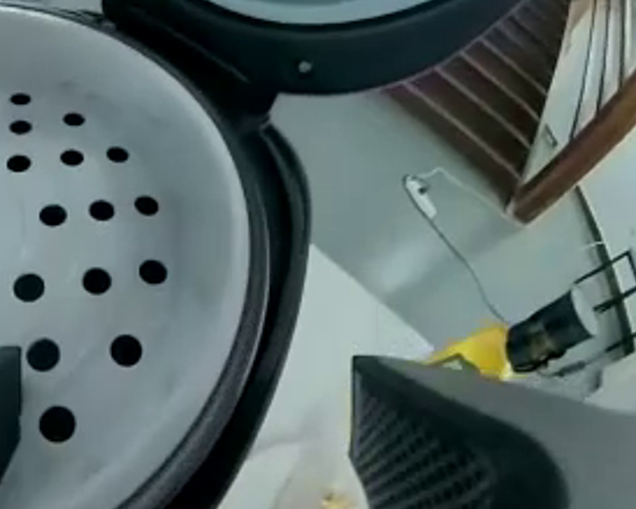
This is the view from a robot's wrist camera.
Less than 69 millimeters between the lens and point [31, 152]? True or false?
false
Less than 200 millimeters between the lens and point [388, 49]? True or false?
true
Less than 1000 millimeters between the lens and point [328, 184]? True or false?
false
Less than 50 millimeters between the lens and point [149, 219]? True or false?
false
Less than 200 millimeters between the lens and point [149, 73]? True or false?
true
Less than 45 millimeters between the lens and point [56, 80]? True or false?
false
